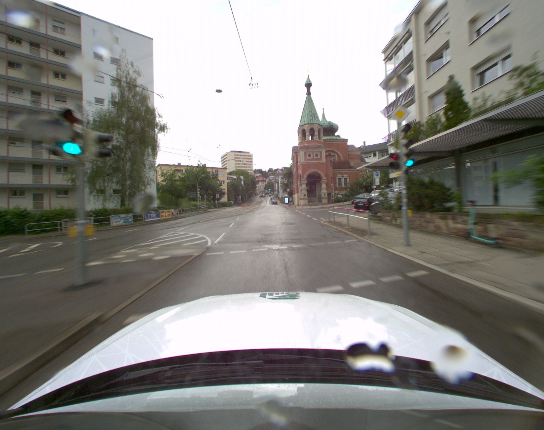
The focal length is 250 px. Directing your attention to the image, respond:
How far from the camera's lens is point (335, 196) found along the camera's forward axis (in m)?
45.2

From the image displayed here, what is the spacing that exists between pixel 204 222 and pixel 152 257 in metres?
11.8

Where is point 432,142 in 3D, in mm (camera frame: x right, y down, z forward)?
(6647, -2991, 9896)

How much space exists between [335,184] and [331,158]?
5.17 m

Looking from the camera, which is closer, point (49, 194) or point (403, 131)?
point (403, 131)

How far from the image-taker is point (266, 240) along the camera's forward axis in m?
9.26

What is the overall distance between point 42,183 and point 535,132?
128ft

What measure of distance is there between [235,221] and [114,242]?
29.1 feet

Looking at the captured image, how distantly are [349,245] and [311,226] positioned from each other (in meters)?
5.68

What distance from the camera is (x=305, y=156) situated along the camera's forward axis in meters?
44.4

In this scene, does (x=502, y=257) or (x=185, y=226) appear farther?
(x=185, y=226)

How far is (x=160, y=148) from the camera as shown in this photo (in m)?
30.4

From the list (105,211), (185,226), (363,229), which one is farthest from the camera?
(105,211)

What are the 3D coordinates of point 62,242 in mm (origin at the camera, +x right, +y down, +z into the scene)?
(-10223, 1283, 12304)

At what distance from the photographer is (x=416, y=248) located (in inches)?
271

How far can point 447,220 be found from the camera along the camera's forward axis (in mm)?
8572

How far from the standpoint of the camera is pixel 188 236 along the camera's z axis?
440 inches

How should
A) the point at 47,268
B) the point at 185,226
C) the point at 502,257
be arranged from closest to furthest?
the point at 502,257
the point at 47,268
the point at 185,226

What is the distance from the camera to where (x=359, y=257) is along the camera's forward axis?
643 centimetres

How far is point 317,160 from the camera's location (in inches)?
1747

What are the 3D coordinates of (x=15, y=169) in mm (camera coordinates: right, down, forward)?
(-27660, -4920, 26837)

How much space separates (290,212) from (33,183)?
2754 centimetres
